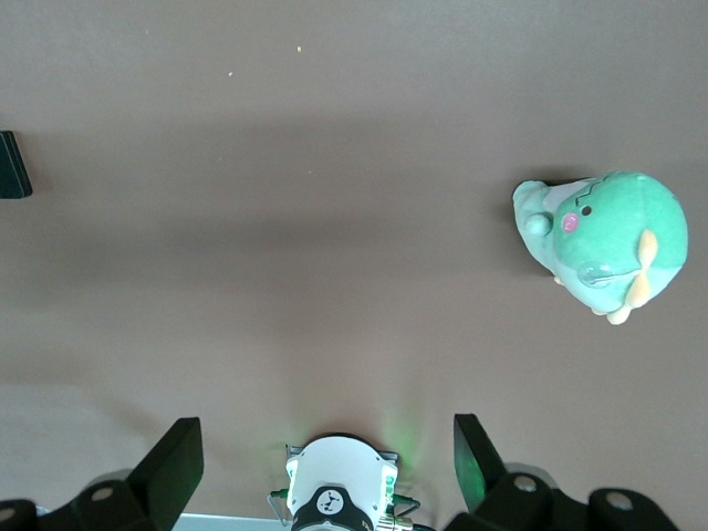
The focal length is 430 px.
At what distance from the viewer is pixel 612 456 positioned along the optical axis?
0.670 metres

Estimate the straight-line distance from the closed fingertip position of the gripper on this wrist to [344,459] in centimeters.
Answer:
55.6

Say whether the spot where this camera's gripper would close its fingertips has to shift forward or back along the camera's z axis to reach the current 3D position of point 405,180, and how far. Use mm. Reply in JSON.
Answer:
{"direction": "forward", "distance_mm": 347}

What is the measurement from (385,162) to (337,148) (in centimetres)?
5.8

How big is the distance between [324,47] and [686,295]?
539mm

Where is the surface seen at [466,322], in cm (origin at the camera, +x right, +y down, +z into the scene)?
(15.1, 7.6, 58.8)

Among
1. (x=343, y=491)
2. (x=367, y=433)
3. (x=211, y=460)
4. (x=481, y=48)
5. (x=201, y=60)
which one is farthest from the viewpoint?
(x=211, y=460)

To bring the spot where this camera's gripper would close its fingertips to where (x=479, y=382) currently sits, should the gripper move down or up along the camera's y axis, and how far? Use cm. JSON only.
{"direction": "down", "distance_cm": 11.0}

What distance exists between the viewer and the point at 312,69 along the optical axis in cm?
46.7

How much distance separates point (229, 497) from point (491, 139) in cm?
76.7

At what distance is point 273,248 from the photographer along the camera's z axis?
0.565 metres

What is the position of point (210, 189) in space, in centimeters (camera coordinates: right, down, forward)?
(-18.3, -9.7, 53.7)

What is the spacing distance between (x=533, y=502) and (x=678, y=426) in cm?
71.8

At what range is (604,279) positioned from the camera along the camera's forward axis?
0.353 meters

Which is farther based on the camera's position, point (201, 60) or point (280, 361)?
point (280, 361)

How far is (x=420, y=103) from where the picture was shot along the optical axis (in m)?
0.472

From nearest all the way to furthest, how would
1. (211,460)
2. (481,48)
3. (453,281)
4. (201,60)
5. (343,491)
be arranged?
(481,48) < (201,60) < (453,281) < (343,491) < (211,460)

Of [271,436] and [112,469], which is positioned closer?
[271,436]

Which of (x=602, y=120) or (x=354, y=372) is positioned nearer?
(x=602, y=120)

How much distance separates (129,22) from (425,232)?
408 millimetres

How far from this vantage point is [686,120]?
454 millimetres

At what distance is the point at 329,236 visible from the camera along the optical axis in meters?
0.550

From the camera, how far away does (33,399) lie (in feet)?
2.393

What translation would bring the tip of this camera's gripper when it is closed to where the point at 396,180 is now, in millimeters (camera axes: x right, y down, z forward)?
(58, -163, 348)

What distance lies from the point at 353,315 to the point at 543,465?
41.2cm

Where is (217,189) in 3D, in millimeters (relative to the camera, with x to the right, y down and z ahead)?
(-175, -97, 536)

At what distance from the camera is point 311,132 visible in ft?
1.628
